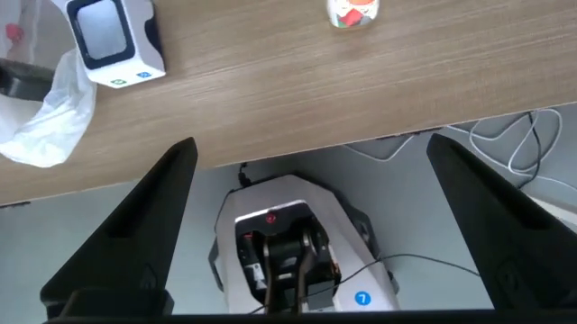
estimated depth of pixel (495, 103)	36.1 centimeters
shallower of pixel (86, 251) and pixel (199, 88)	Pixel (86, 251)
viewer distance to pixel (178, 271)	128.4 centimeters
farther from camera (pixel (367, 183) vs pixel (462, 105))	Pixel (367, 183)
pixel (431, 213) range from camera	109.9 centimeters
